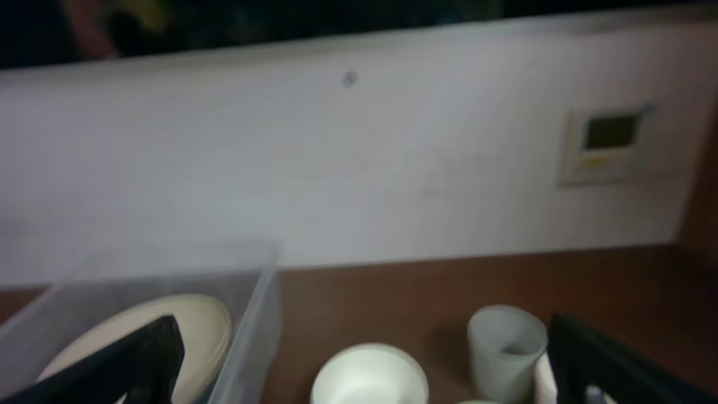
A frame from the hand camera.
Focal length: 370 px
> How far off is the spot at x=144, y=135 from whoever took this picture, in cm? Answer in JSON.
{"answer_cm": 59.7}
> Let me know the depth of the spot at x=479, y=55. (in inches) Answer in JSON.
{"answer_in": 21.2}
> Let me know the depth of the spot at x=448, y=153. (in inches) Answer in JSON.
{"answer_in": 23.5}
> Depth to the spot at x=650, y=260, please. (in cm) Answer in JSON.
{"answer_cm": 61.7}
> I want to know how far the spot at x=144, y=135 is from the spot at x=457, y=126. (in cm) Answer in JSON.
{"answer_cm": 51.1}
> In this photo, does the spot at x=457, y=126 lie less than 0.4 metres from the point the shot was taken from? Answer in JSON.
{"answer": false}
